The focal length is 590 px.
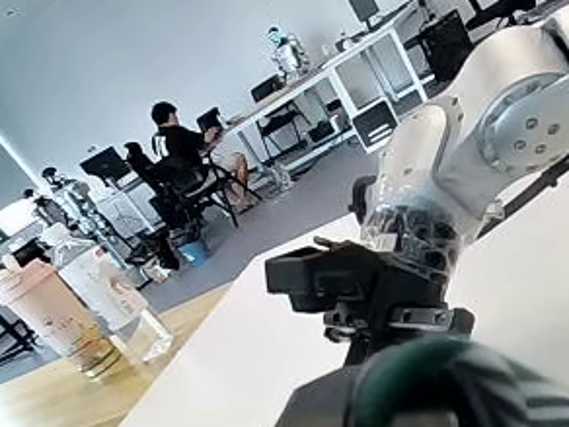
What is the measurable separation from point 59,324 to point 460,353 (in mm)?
839

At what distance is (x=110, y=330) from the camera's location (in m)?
0.778

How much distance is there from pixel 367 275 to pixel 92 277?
1.860 feet

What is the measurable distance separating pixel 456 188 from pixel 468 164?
1.3 centimetres

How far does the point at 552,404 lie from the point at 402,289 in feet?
0.676

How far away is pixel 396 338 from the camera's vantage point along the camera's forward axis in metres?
0.285

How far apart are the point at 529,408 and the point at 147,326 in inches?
29.69

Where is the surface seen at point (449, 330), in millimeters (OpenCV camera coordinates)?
(82, 58, 283)

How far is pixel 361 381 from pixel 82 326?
0.838 m

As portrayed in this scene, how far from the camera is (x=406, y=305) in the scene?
284 mm

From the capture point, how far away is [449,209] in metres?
0.297

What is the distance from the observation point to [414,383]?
0.077m

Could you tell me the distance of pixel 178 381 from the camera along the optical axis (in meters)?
0.643

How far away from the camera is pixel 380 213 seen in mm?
310

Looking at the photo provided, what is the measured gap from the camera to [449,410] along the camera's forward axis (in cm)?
7.3

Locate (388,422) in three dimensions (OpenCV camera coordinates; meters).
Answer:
(0.013, 0.027, 0.071)

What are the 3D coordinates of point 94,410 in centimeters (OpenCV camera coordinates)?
(-25.0, 25.9, 77.5)

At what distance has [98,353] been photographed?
866 millimetres
